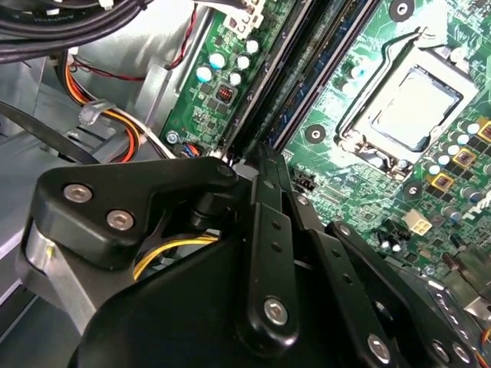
The processor socket is approximately 5.2 centimetres in width.
Depth comparison of the green board at 354,193 and the processor socket: the farther is the green board.
The actual distance between the processor socket at 418,92 and the green board at 354,193 is close to 7.0 centimetres.
